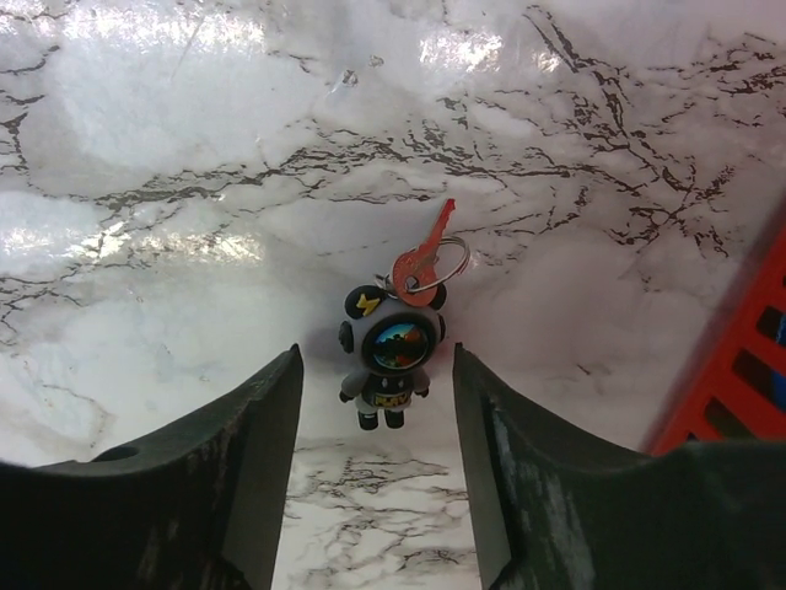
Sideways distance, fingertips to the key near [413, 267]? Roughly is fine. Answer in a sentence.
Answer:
Taken left-right from the claw, the key near [413, 267] is located 1 centimetre to the right.
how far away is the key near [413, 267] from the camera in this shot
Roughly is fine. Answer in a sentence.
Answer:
Judging by eye, the key near [413, 267] is 13 centimetres from the camera.
